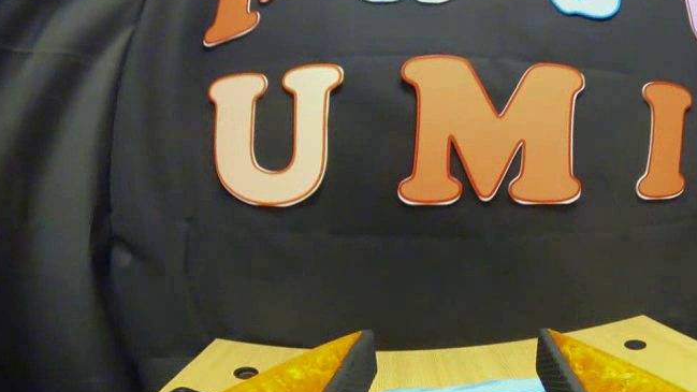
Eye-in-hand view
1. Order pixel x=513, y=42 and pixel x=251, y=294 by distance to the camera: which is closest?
pixel x=513, y=42
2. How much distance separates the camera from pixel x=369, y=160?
~0.694 m
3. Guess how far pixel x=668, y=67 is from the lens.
~0.493 m
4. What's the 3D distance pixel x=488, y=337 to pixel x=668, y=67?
~0.885 m
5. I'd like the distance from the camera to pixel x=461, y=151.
~0.649 m
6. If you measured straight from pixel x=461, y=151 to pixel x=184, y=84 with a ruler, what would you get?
~0.740 m
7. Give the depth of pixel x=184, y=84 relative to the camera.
~0.811 m
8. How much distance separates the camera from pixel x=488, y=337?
~0.695 m
